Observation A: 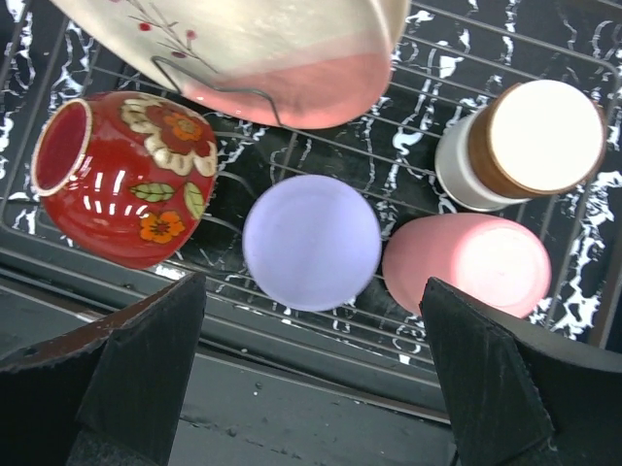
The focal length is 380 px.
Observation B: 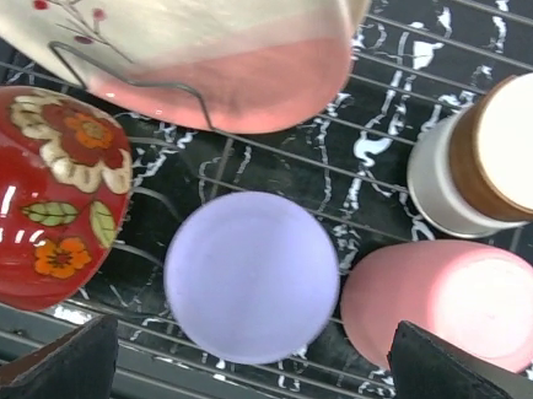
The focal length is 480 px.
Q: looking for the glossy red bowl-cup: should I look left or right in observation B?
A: left
